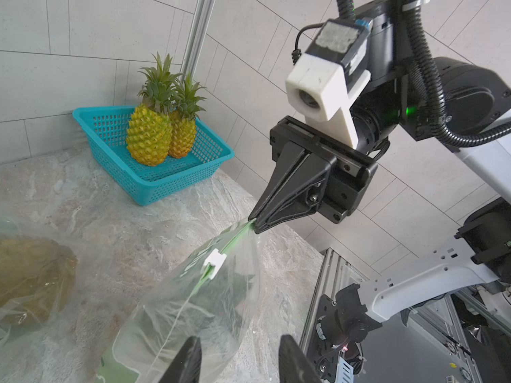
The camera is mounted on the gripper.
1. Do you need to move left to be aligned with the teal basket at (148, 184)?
yes
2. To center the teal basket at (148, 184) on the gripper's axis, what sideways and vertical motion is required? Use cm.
It's 19.0 centimeters left and 7.1 centimeters down.
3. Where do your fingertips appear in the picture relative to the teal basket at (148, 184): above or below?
The fingertips appear below the teal basket at (148, 184) in the picture.
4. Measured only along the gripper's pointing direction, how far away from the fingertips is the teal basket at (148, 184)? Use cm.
It's 37.4 centimeters.
